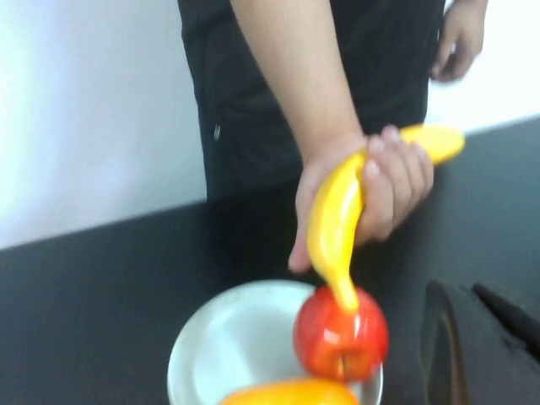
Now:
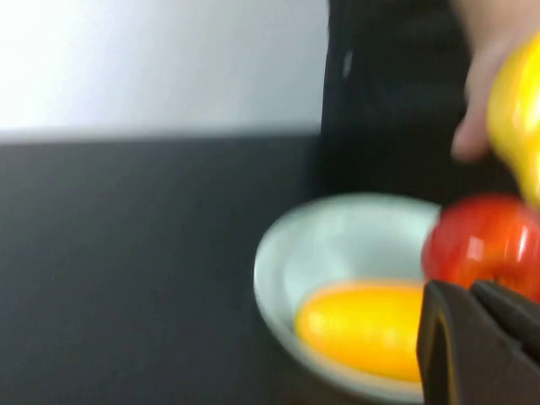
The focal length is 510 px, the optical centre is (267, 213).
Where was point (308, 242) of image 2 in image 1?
[209, 338]
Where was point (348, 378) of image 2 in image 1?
out of view
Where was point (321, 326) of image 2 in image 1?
out of view
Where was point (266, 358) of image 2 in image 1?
out of view
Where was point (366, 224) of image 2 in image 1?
[252, 310]
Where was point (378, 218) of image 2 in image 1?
[260, 303]
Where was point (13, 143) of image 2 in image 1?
out of view
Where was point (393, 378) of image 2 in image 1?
out of view
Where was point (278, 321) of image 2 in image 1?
out of view
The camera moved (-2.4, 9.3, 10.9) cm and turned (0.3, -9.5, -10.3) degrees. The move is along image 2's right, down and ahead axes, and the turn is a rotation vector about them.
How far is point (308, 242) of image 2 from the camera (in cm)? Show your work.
In image 1: (209, 338)
Lens distortion: small
Corrected for the turn = (209, 338) rotated by (-0.3, 9.5, 10.3) degrees = (272, 335)
Shift in y = 335 - 242 = 93 px
Pixels from centre = 335 - 213 = 122 px
Depth = (focal length × move down - pixels from centre × move ahead) / shift = (510 × 9.3 - 122 × 10.9) / 93 = (4743 - 1329.8) / 93 = 3413.2 / 93 = 36.7 cm
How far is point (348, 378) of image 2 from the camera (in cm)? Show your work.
In image 1: out of view, so can't triangulate
Estimated depth ≈ 26.8 cm
